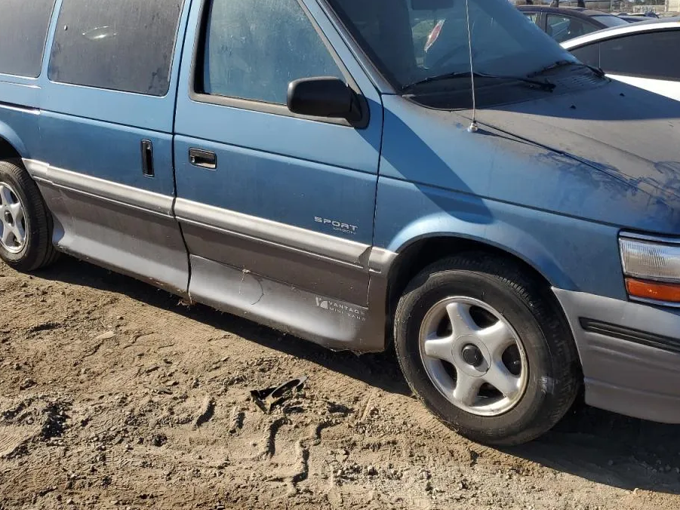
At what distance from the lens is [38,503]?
3.00m

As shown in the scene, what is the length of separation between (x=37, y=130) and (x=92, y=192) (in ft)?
2.09

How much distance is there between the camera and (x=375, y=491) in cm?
307

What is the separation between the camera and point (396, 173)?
10.6 ft

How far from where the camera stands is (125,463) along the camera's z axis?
3.25m

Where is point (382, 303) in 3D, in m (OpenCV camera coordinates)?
(0.19, 0.21, 3.45)

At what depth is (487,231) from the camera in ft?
9.89

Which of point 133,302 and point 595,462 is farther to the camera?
point 133,302

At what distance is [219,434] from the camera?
11.3 ft

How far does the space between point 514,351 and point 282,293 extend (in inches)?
47.3

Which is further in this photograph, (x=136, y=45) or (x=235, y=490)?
(x=136, y=45)

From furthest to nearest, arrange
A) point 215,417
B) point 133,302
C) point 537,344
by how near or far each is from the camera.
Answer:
point 133,302
point 215,417
point 537,344

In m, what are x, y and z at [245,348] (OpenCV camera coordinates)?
(-0.50, 0.50, 4.24)

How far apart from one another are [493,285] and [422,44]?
125 cm

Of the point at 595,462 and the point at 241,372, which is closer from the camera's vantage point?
the point at 595,462

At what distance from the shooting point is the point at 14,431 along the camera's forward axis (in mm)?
3481

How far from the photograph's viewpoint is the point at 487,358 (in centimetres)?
319

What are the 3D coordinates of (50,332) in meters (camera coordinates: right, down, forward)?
(-1.64, 0.44, 4.53)

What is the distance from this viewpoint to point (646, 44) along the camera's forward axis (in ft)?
21.3

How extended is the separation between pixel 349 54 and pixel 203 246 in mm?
1305

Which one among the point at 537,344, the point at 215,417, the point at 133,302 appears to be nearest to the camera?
the point at 537,344

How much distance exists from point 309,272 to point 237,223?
1.48 feet

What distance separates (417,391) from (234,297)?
112 centimetres
